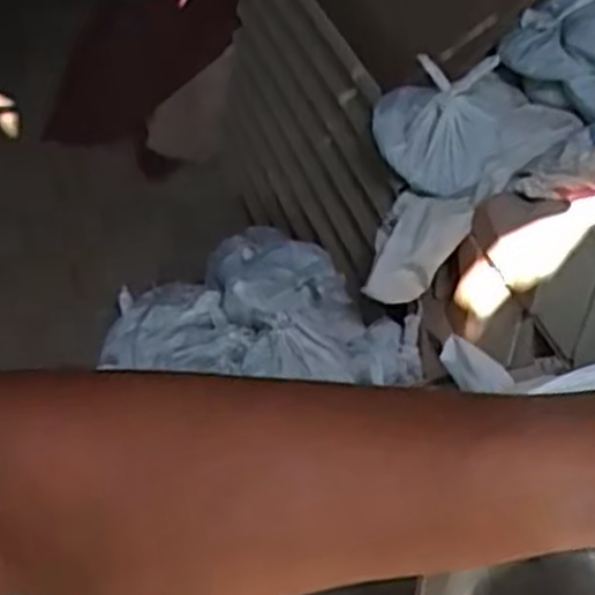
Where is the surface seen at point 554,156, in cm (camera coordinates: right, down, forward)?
(38.0, -21.0, 132.7)

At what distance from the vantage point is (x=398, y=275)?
138.7 centimetres

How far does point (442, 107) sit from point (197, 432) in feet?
3.730

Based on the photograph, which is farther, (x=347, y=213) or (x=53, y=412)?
(x=347, y=213)

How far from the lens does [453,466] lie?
11.40 inches

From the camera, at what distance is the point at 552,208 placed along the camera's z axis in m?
1.289

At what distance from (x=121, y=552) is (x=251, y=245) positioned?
60.49 inches

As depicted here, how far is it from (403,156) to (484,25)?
34.7cm

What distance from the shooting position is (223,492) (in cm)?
31.1

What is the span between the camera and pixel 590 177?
1286 millimetres

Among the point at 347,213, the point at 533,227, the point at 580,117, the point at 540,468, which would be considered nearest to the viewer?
the point at 540,468

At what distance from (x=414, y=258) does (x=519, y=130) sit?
299mm

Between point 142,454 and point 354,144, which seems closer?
point 142,454

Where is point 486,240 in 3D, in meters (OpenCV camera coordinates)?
(0.285, -0.087, 1.360)

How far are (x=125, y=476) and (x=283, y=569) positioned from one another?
0.063 metres

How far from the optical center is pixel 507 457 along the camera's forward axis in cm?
28.2

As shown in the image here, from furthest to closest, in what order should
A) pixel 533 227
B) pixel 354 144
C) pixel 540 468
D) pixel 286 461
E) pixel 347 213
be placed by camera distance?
pixel 347 213 → pixel 354 144 → pixel 533 227 → pixel 286 461 → pixel 540 468

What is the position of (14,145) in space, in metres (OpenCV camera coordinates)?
(-0.800, -0.429, 2.506)

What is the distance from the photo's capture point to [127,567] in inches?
12.56

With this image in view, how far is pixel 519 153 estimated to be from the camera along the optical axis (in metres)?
1.414

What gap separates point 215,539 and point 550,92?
1345 millimetres

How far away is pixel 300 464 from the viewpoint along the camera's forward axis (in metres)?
0.306

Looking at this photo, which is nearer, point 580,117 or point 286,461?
point 286,461
